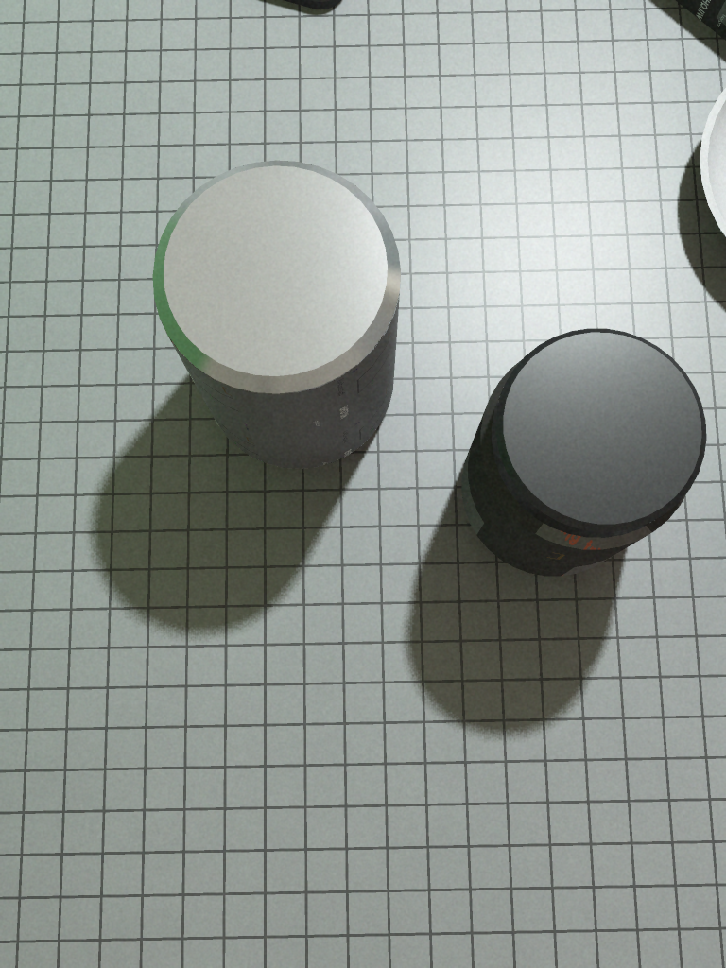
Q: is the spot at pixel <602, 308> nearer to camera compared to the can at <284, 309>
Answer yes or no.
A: No
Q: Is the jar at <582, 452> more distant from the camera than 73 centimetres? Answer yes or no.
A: No
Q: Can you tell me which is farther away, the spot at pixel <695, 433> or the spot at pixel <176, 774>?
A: The spot at pixel <176, 774>
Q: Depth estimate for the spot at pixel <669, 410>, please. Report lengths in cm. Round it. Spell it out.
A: Thirty-one centimetres
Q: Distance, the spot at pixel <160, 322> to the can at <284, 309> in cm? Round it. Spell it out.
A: Thirteen centimetres
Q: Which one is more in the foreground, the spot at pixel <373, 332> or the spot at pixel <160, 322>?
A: The spot at pixel <373, 332>
